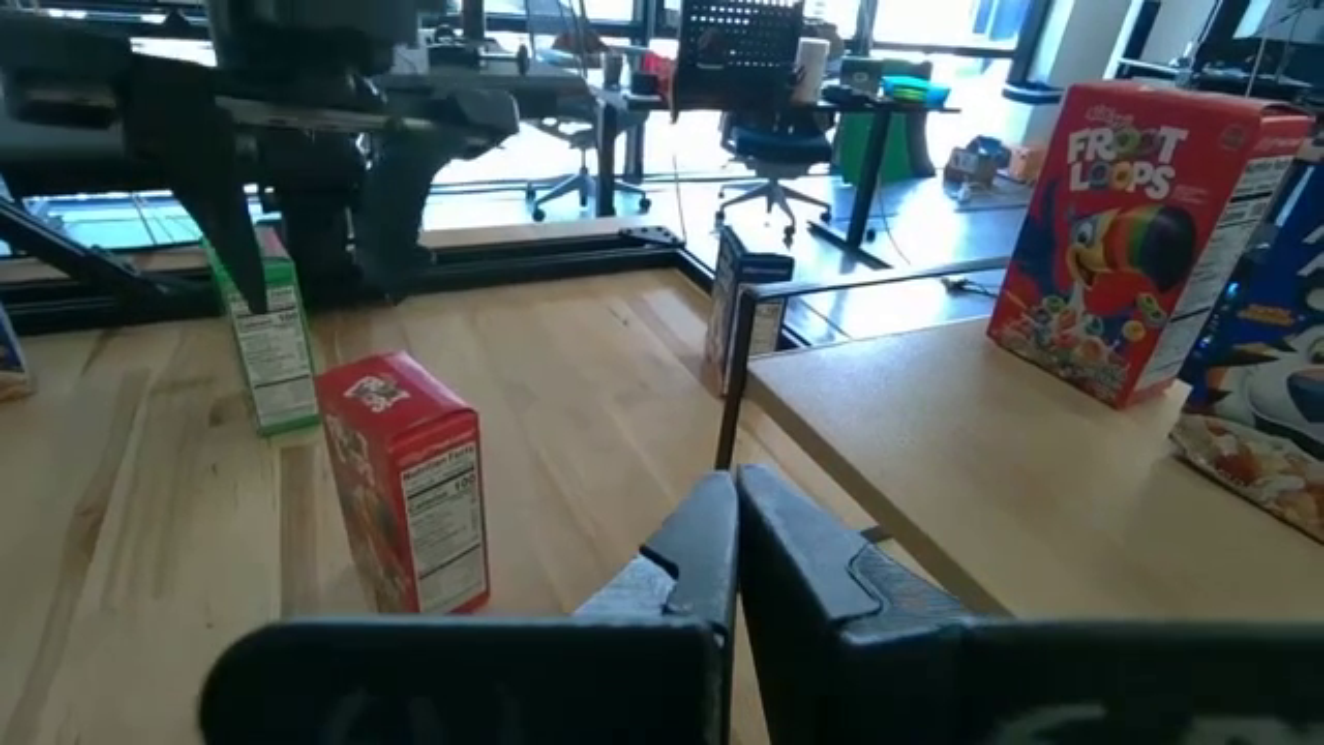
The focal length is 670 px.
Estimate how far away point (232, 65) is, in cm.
25.7
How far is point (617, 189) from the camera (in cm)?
348.6
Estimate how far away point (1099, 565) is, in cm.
20.3
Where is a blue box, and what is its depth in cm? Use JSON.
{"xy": [1248, 435], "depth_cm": 23.2}
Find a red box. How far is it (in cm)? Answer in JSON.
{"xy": [1169, 158], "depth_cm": 24.9}
